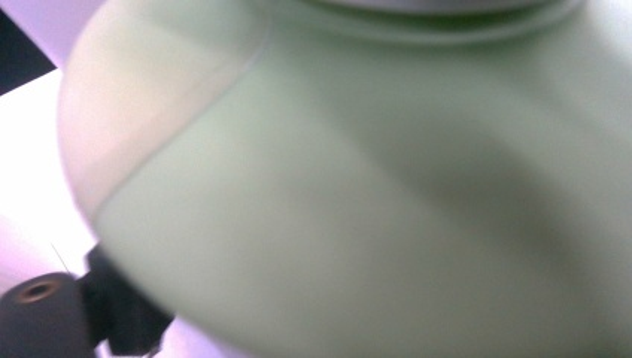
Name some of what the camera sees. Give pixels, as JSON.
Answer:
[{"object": "green bottle", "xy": [388, 208]}]

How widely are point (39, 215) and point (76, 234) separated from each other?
38 millimetres

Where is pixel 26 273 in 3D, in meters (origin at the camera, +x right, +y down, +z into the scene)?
(-0.191, 0.063, 0.213)

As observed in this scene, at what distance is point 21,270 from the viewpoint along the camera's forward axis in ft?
0.703

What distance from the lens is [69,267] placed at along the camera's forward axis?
21.5 cm

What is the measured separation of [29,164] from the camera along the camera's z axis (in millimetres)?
264

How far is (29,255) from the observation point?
220 millimetres

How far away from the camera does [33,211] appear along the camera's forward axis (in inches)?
9.43

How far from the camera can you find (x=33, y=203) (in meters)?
0.243

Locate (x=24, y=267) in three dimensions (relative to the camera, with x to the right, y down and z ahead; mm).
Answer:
(-194, 60, 215)

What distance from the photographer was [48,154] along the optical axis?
0.884 ft

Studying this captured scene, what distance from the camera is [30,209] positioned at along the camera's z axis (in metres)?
0.240
